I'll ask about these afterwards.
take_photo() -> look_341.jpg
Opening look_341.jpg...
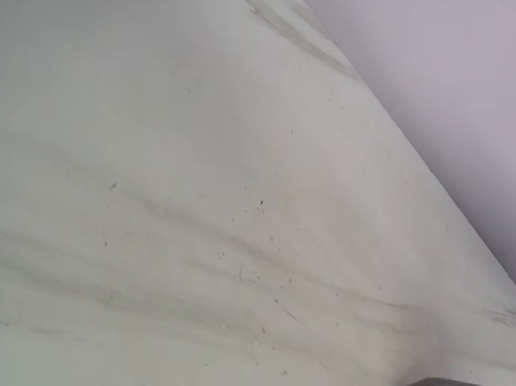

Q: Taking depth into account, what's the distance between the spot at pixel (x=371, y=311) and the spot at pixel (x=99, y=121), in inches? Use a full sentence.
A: The real-world distance between the spot at pixel (x=371, y=311) and the spot at pixel (x=99, y=121) is approximately 11.7 inches.
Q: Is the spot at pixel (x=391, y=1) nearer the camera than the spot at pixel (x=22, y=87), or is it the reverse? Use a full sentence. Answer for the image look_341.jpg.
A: Between the spot at pixel (x=391, y=1) and the spot at pixel (x=22, y=87), the one closer to the camera is the spot at pixel (x=22, y=87).
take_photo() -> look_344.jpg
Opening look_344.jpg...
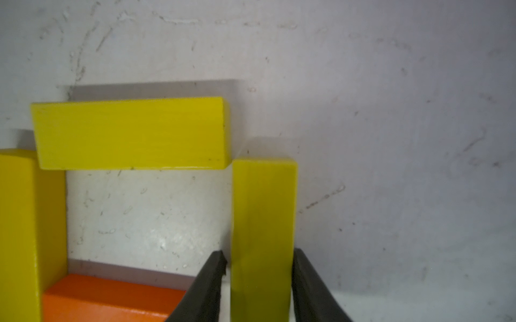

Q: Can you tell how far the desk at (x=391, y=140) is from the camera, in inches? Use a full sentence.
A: From the viewpoint of this photo, the desk at (x=391, y=140) is 3.4 inches away.
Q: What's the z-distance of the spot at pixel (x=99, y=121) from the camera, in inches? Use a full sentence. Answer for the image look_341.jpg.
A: The camera is separated from the spot at pixel (x=99, y=121) by 14.6 inches.
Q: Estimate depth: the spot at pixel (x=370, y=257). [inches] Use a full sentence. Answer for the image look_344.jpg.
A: The image puts the spot at pixel (x=370, y=257) at a depth of 3.7 inches.
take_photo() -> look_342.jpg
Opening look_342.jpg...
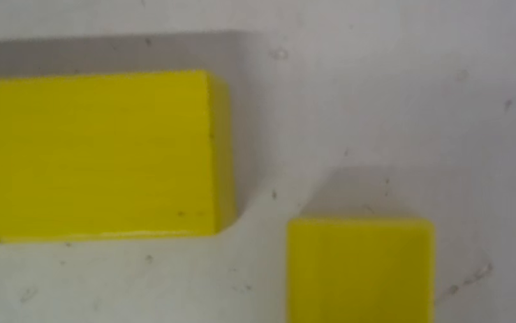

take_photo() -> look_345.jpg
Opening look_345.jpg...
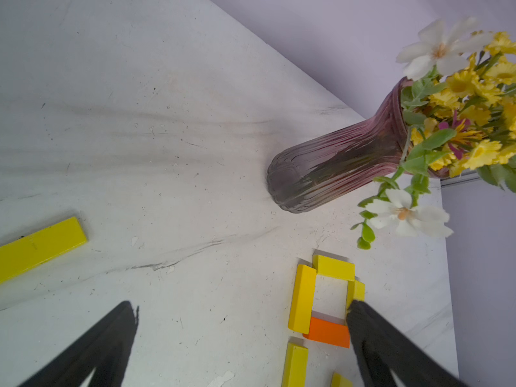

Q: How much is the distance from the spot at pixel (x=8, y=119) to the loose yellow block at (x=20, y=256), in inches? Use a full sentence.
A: The distance of the spot at pixel (x=8, y=119) from the loose yellow block at (x=20, y=256) is about 5.6 inches.
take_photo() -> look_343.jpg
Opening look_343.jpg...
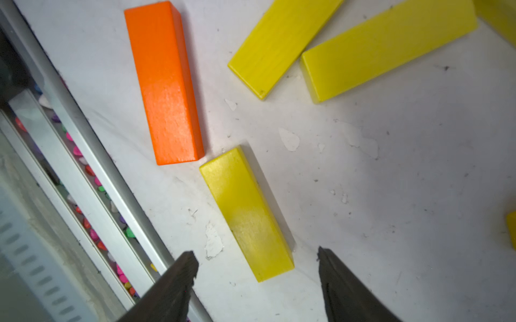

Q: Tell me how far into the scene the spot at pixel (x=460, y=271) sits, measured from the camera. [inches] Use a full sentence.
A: The distance between the lens and the spot at pixel (x=460, y=271) is 5.3 inches.
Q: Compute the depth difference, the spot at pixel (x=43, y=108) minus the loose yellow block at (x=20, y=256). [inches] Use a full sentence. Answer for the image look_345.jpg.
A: From the viewpoint, the spot at pixel (x=43, y=108) is farther than the loose yellow block at (x=20, y=256) by approximately 1.6 inches.
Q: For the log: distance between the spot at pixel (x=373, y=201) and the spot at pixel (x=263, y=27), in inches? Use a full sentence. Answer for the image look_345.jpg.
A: Between the spot at pixel (x=373, y=201) and the spot at pixel (x=263, y=27), the distance is 16.9 inches.
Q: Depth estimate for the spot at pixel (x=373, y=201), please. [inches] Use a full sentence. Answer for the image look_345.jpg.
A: As far as I can tell, the spot at pixel (x=373, y=201) is 6.7 inches from the camera.
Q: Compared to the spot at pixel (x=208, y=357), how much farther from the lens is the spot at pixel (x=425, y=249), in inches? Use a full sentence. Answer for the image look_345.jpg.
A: The spot at pixel (x=425, y=249) is more remote from the camera than the spot at pixel (x=208, y=357) by 13.1 inches.
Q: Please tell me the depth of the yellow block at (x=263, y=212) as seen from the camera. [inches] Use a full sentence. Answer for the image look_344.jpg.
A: The distance between the lens and the yellow block at (x=263, y=212) is 3.1 inches.
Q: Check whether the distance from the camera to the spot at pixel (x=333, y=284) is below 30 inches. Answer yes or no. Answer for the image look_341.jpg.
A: yes
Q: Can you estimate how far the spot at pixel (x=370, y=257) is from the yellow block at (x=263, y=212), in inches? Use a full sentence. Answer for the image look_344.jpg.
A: The yellow block at (x=263, y=212) and the spot at pixel (x=370, y=257) sit about 2.5 inches from each other.
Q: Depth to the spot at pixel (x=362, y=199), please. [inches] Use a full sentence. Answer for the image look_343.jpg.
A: As far as I can tell, the spot at pixel (x=362, y=199) is 5.1 inches from the camera.
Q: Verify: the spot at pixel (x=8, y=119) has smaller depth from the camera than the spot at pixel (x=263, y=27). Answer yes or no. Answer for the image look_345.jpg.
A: yes
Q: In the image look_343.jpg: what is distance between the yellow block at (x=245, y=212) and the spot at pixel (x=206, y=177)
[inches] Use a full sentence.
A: The distance separating the yellow block at (x=245, y=212) and the spot at pixel (x=206, y=177) is roughly 1.4 inches.
